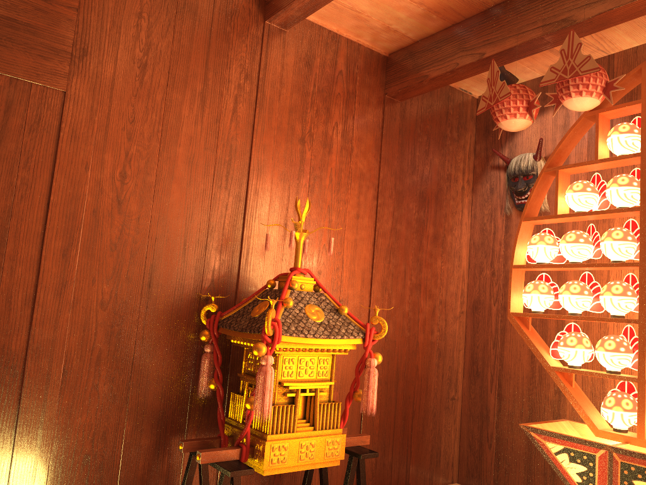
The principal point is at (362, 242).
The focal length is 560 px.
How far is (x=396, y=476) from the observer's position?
3142 mm

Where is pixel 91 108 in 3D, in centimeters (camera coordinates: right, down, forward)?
(-107, -53, 221)

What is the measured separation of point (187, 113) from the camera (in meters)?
2.47

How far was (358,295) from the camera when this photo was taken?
303 centimetres

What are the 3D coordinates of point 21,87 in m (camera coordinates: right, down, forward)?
(-1.26, -0.57, 2.07)

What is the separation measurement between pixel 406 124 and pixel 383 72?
33 cm

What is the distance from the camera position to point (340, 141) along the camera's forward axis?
3.01 metres

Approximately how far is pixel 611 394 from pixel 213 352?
164 cm

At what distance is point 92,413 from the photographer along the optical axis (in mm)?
2165

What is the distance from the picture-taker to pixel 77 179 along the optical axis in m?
2.16

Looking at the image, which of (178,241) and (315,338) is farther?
(178,241)

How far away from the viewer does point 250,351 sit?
7.78 ft

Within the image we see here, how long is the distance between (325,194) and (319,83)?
23.2 inches

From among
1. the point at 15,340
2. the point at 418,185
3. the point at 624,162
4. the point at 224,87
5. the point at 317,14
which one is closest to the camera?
the point at 15,340

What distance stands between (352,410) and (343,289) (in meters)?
0.64

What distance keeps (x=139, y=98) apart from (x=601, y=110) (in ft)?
6.41

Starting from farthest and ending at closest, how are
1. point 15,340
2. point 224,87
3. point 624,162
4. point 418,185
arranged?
point 418,185
point 224,87
point 624,162
point 15,340

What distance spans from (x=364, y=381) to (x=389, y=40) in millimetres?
1870

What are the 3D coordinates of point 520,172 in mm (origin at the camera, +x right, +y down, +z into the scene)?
(933, -415, 3292)

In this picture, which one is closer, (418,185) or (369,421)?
(369,421)

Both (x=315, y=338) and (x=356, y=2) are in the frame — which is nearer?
(x=315, y=338)

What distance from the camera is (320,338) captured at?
2195 mm

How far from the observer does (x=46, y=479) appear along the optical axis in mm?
2049
